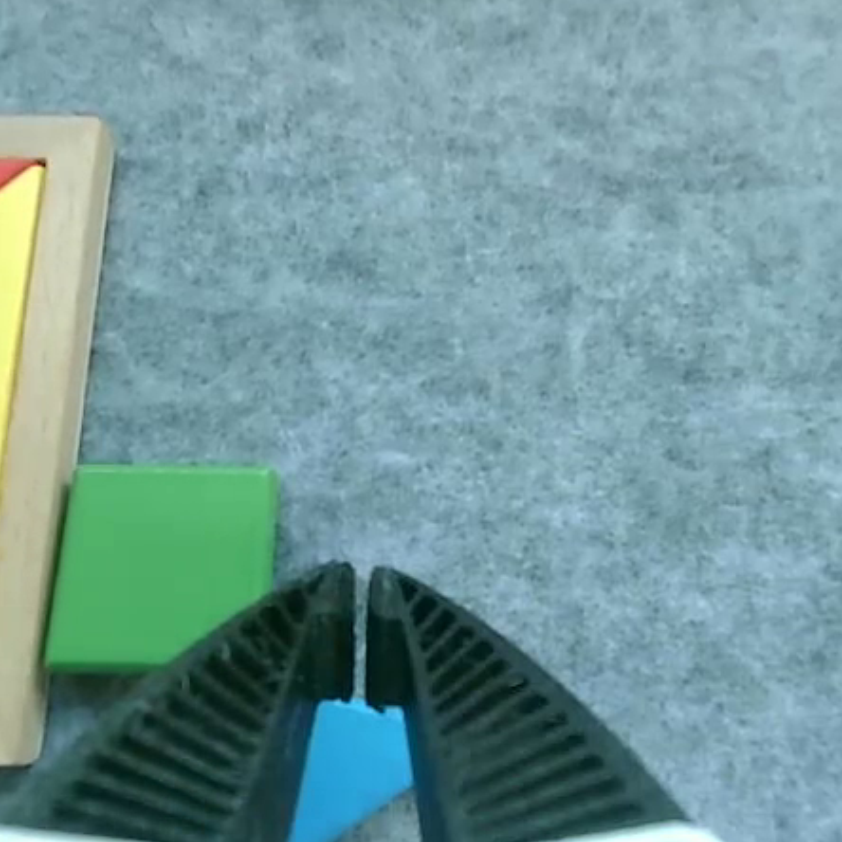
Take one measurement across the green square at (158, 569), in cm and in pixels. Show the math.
True size ≈ 3.6 cm
Edges: (57, 568), (271, 571)
Size in the image = √((271 - 57)² + (571 - 568)²) = 214 px
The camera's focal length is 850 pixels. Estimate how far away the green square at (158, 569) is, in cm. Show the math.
Distance = focal length · true size / size in the image = 850 · 3.6 / 214 = 14.3 cm
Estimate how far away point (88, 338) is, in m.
0.164
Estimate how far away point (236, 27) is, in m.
0.188
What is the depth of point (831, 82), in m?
0.184
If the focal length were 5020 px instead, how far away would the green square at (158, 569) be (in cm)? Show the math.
Distance = focal length · true size / size in the image = 5020 · 3.6 / 214 = 84.4 cm
